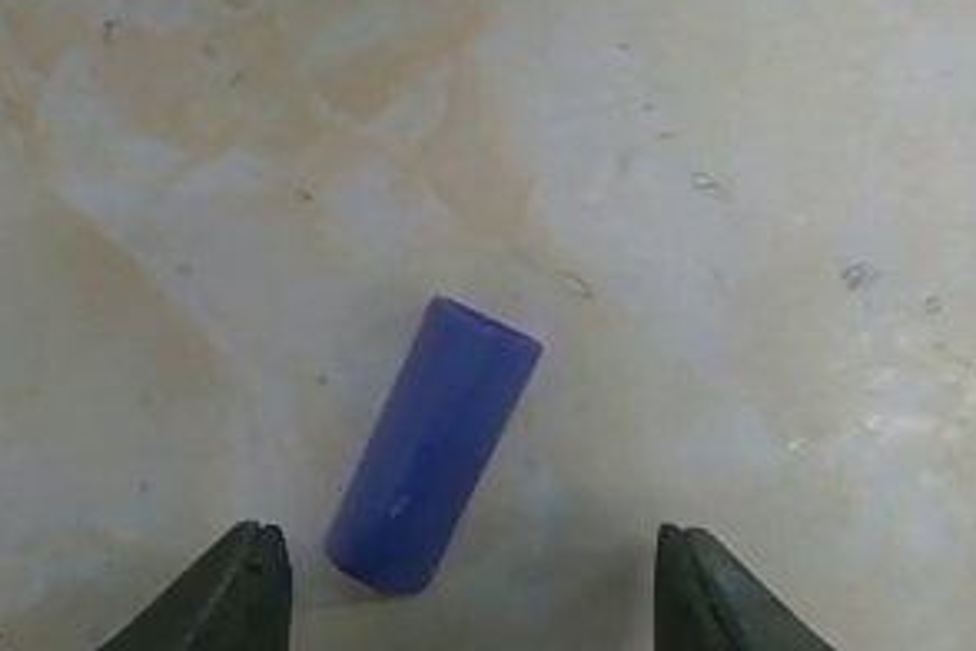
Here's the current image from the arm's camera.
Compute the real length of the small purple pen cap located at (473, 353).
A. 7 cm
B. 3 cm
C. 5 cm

B. 3 cm

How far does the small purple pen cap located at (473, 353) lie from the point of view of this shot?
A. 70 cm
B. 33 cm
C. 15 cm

C. 15 cm

